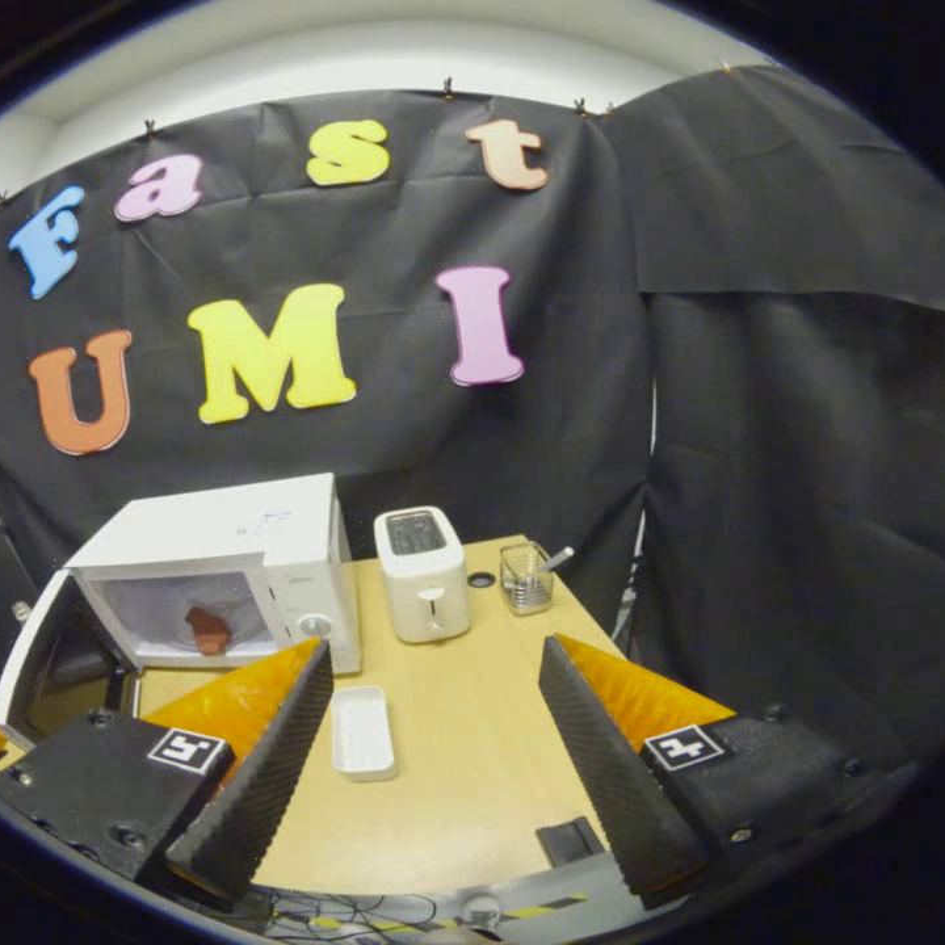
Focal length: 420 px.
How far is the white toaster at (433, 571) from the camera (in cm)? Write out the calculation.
True size ~ 12.0 cm
Edges: (385, 581), (464, 565)
Size in the image = sqrt((464 - 385)**2 + (581 - 565)**2) = 81 px
Depth = focal length * true size / size in the image = 420 * 12.0 / 81 = 62.2 cm
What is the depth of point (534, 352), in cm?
91.0
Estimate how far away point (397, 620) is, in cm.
64.0
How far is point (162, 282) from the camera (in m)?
0.729
